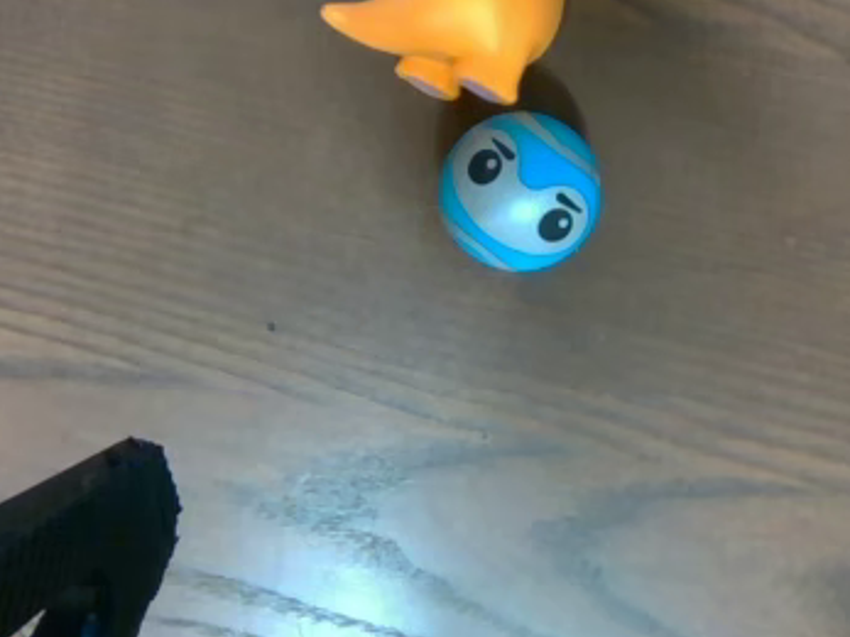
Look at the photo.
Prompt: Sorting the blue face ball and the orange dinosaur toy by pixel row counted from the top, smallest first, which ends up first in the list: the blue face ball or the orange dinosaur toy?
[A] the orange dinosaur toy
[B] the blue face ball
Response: A

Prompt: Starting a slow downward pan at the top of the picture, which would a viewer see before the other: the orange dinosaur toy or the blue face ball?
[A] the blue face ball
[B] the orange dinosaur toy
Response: B

